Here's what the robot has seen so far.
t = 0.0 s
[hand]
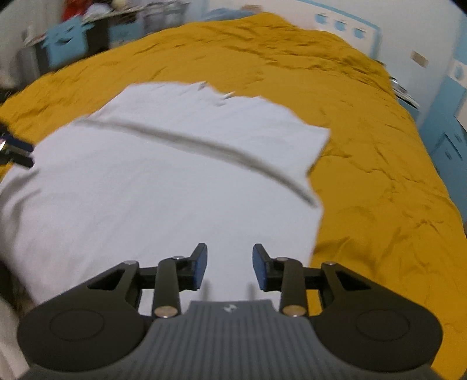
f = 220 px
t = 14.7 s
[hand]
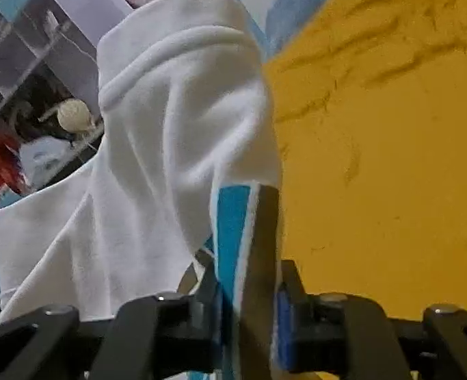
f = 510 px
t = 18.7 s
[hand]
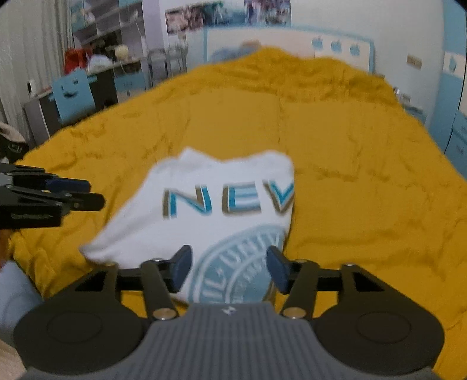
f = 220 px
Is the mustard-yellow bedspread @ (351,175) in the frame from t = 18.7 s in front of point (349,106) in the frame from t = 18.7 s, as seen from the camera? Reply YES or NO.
YES
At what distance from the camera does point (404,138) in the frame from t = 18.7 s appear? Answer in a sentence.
The depth of point (404,138) in the frame from t = 18.7 s is 57.4 centimeters.
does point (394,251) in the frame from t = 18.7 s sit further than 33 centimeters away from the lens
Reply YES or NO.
NO
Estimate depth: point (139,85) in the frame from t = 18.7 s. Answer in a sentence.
The camera depth at point (139,85) in the frame from t = 18.7 s is 179.2 centimeters.
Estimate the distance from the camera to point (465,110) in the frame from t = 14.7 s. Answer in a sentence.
In camera coordinates, point (465,110) in the frame from t = 14.7 s has a depth of 61.8 centimeters.
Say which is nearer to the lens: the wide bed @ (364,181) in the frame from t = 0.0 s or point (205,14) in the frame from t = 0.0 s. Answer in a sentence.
Between point (205,14) in the frame from t = 0.0 s and the wide bed @ (364,181) in the frame from t = 0.0 s, the nearer to the camera turns out to be the wide bed @ (364,181) in the frame from t = 0.0 s.
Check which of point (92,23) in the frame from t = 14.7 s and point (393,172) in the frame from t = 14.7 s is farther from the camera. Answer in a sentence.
Depth comparison of point (92,23) in the frame from t = 14.7 s and point (393,172) in the frame from t = 14.7 s: the farther is point (92,23) in the frame from t = 14.7 s.
